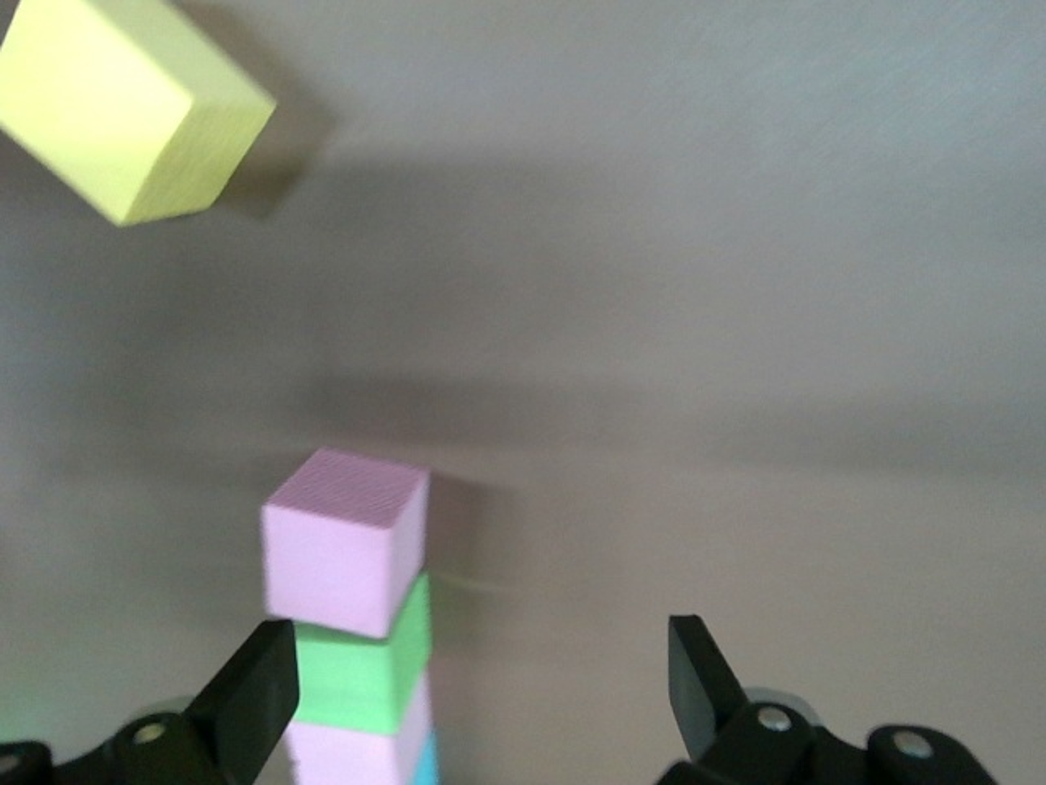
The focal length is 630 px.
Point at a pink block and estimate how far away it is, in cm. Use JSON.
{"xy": [344, 527], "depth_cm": 27.4}
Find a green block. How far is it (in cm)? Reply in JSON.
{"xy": [357, 679], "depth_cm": 29.8}
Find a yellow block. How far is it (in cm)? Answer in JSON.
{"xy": [118, 94], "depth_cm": 21.8}
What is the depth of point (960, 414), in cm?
28.1
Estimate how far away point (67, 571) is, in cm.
39.4
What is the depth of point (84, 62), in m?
0.215
